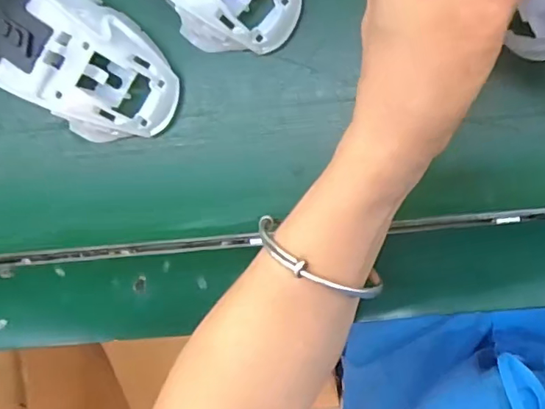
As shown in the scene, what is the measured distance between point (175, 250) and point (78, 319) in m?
0.068

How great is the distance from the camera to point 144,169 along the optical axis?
32.2cm

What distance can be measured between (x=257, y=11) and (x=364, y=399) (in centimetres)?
30.3

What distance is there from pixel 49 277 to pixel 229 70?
0.158 metres

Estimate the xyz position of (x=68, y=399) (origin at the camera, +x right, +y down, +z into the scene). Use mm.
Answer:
(-281, 279, 812)

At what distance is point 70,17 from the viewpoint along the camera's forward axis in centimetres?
28.7

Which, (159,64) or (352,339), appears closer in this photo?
(159,64)

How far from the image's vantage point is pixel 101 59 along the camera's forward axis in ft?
0.957

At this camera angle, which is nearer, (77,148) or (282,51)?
(282,51)

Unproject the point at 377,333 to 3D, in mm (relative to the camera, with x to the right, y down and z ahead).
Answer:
(92, 112, 441)

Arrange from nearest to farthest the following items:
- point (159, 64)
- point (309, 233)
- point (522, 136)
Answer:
point (309, 233) < point (522, 136) < point (159, 64)

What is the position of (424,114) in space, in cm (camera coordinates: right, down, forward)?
(5.5, -3.3, 18.3)

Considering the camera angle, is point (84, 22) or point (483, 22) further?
point (84, 22)

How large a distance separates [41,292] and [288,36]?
0.668ft

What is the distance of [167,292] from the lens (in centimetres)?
31.7

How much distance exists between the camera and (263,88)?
0.296m

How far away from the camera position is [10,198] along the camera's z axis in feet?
1.160

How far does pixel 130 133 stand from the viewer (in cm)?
30.5

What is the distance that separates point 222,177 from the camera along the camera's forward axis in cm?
31.4

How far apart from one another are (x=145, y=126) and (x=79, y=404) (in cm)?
64.9

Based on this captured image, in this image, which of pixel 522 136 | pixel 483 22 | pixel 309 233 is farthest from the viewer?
pixel 522 136

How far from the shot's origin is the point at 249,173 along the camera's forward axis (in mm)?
306

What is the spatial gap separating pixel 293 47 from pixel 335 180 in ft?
0.345
